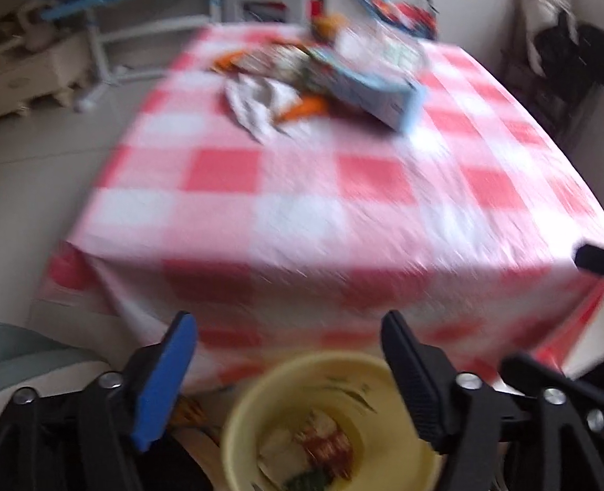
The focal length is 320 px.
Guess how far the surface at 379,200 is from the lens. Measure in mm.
225 millimeters

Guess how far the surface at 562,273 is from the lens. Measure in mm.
210 millimeters

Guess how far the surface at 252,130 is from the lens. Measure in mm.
267 millimeters

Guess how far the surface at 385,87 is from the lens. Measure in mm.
251 millimeters

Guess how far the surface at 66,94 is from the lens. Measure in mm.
1082 millimeters

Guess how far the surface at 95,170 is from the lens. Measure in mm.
856 millimeters

